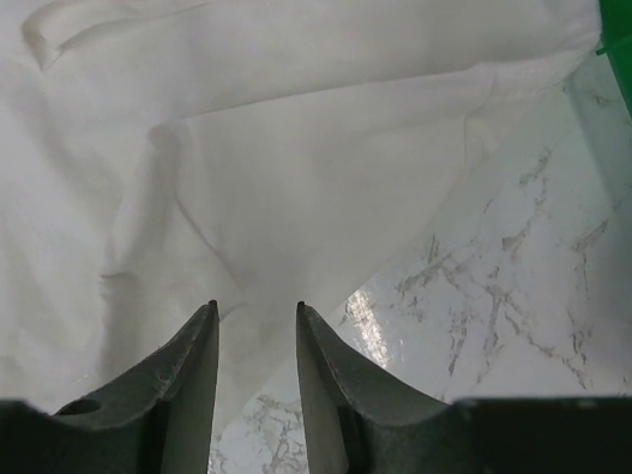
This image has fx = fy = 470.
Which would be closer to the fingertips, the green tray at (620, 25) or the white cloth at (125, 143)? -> white cloth
